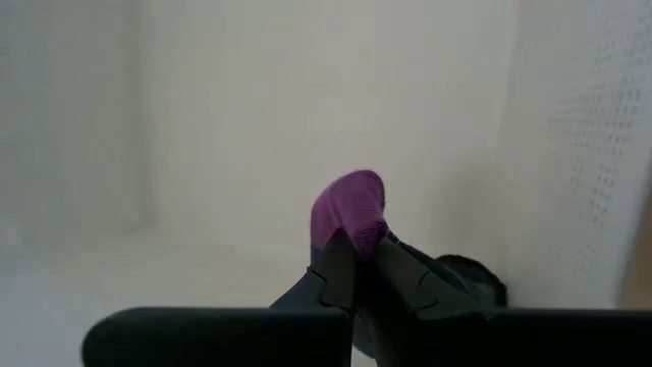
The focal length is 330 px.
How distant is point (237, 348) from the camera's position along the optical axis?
36mm

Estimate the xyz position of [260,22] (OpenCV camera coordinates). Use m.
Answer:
(-0.058, -0.140, 0.279)

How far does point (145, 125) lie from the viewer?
334 mm

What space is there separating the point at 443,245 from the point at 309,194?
4.71 inches

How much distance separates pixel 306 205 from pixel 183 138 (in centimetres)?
15.1

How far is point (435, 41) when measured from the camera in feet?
0.751

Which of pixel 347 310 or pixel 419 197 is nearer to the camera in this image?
pixel 347 310

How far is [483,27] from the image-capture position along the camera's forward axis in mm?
215

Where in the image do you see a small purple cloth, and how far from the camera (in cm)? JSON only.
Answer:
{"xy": [350, 204], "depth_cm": 10.1}

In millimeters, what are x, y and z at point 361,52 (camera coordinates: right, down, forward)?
(24, -103, 251)

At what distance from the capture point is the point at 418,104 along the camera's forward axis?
0.795 feet

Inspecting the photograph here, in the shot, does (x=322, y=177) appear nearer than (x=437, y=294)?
No

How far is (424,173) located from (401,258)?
183mm

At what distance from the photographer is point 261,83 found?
290 millimetres

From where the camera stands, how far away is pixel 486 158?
0.230 meters

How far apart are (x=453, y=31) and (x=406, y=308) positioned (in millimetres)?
219

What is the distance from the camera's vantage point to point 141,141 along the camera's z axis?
33.4 cm

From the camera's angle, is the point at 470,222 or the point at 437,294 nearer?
the point at 437,294
